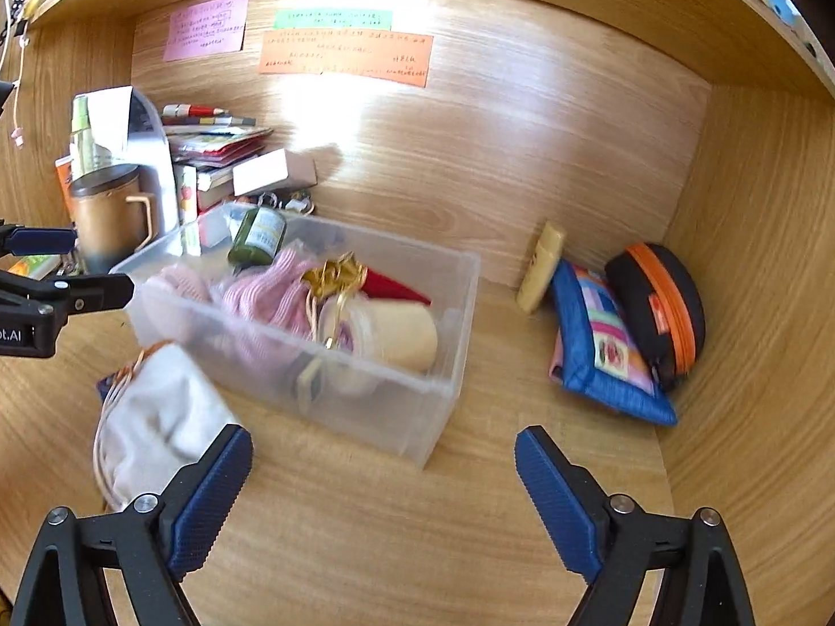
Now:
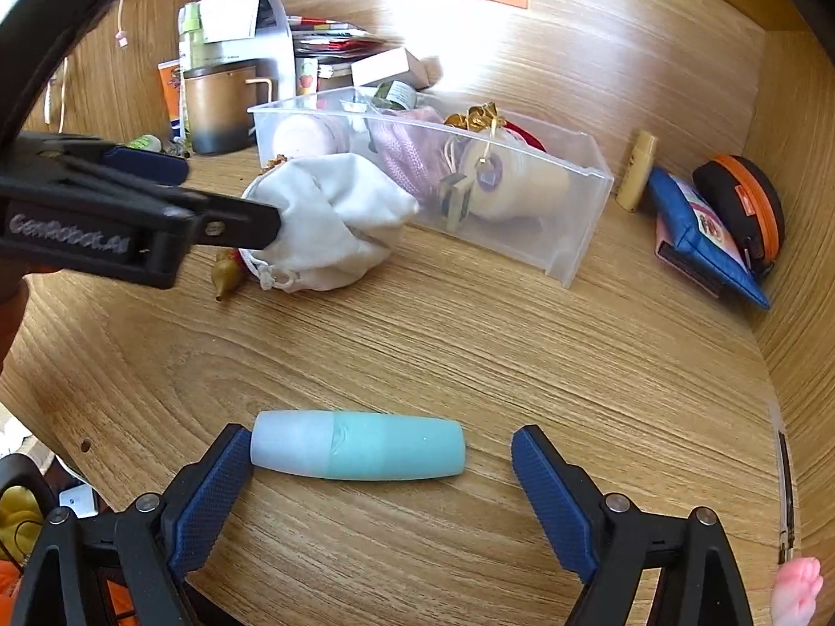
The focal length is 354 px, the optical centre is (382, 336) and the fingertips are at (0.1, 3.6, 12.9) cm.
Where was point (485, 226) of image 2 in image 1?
[339, 403]
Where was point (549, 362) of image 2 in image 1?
[381, 568]
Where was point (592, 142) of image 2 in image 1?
[475, 266]
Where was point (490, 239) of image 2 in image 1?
[343, 420]
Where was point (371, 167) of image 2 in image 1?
[204, 388]
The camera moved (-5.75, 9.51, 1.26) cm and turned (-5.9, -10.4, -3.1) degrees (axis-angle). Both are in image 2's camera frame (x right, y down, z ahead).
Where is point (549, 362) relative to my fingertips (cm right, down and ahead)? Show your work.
Match in image 1: (381, 568)
Lens distortion: too large to triangulate
Estimated depth ~ 15.6 cm
Right of the camera ~ 8.1 cm
Down from the camera ~ 1.2 cm
Offset = (right, down, depth) - fingertips = (8.1, 1.2, 15.6) - (0.1, 3.6, 12.9) = (8.0, -2.4, 2.7) cm
Would the fingertips close on that exact spot? no
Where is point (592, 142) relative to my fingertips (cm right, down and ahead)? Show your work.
Match in image 1: (475, 266)
Lens distortion: too large to triangulate
Estimated depth ~ 21.4 cm
Right of the camera ~ 16.9 cm
Down from the camera ~ -15.6 cm
Offset = (right, down, depth) - fingertips = (16.9, -15.6, 21.4) - (0.1, 3.6, 12.9) = (16.8, -19.2, 8.5) cm
Would the fingertips close on that exact spot? no
